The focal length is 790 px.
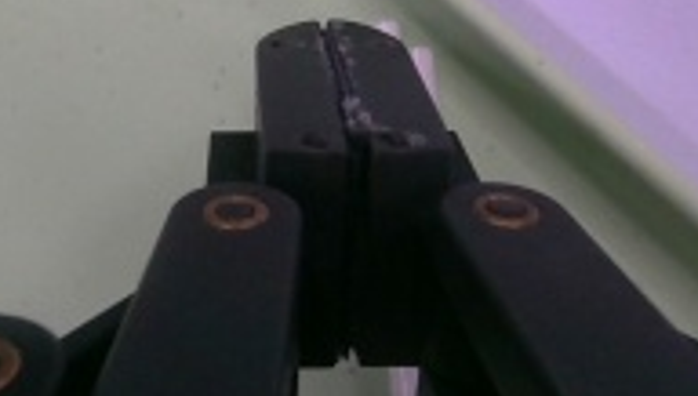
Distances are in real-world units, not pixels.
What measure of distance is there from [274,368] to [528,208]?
1.25 inches

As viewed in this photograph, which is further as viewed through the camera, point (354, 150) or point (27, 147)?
point (27, 147)

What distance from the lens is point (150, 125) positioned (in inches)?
4.55

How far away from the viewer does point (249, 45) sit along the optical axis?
0.116m

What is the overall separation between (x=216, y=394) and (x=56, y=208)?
7.2 centimetres

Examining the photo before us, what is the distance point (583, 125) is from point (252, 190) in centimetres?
4.6

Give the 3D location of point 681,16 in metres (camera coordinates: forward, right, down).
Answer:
(0.111, 0.046, -0.025)

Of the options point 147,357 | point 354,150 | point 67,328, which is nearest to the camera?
point 147,357

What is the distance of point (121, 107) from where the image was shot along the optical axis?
4.60 inches

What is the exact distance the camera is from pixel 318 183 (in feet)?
0.252

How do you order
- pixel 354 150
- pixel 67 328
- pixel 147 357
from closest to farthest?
pixel 147 357, pixel 354 150, pixel 67 328

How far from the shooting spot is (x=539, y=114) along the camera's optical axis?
4.07 inches

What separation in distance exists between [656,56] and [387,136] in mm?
52

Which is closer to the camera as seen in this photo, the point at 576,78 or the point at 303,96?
the point at 303,96

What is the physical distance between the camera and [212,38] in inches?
4.60

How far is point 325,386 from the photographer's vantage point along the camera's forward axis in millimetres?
98

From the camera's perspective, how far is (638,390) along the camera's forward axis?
2.20 inches

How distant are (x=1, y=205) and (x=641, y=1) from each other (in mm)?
98

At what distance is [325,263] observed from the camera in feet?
0.261

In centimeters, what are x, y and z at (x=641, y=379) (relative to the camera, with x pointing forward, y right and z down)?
(5.7, 2.0, 1.2)

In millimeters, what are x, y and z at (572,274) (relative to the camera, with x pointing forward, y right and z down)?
(67, 18, 6)

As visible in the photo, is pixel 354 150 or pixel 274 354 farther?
pixel 354 150
